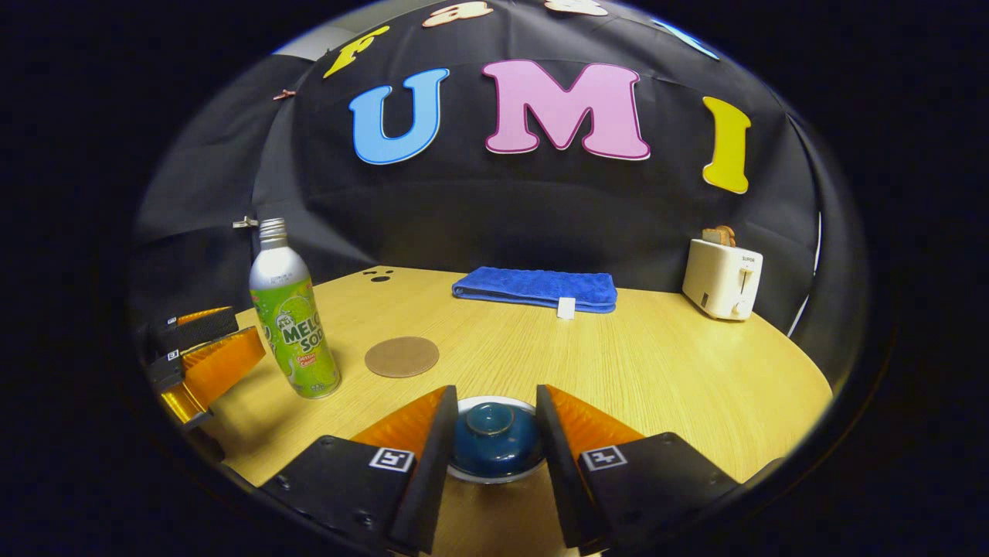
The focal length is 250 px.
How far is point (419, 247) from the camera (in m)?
0.730
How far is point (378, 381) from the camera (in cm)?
24.7
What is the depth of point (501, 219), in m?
0.619
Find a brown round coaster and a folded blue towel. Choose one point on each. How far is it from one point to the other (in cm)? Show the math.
Brown round coaster: pixel (402, 356), depth ≈ 30.5 cm
Folded blue towel: pixel (535, 288), depth ≈ 57.2 cm
Difference in the image plane ≈ 24.1 cm
Depth difference = 57.2 − 30.5 = 26.7 cm
Straight-line distance = √(difference in the image plane² + depth difference²) = √(24.1² + 26.7²) = 36.0 cm
